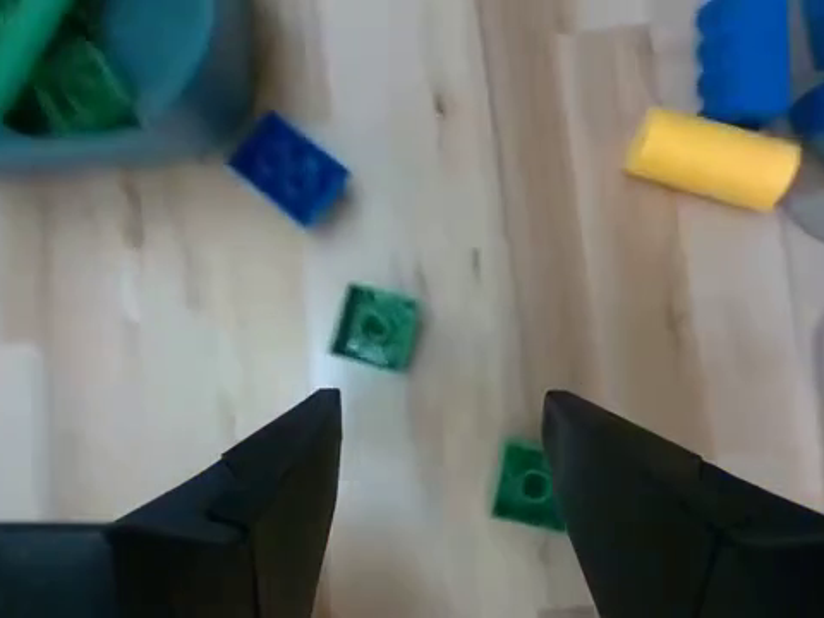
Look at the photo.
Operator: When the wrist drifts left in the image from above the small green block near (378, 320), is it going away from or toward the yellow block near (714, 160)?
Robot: away from
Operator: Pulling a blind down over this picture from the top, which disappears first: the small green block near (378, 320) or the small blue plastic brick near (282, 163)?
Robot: the small blue plastic brick
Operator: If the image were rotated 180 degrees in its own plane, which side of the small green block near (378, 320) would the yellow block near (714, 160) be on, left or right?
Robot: left
